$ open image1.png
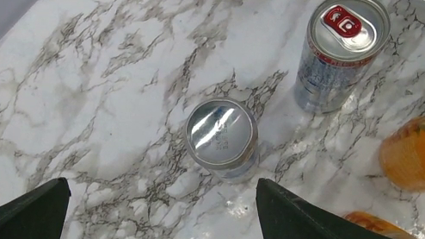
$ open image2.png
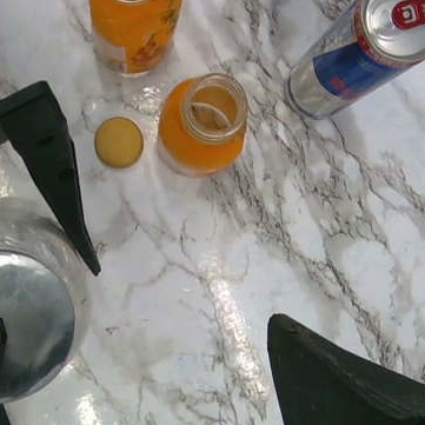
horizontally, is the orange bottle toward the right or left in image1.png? right
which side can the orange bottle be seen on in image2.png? left
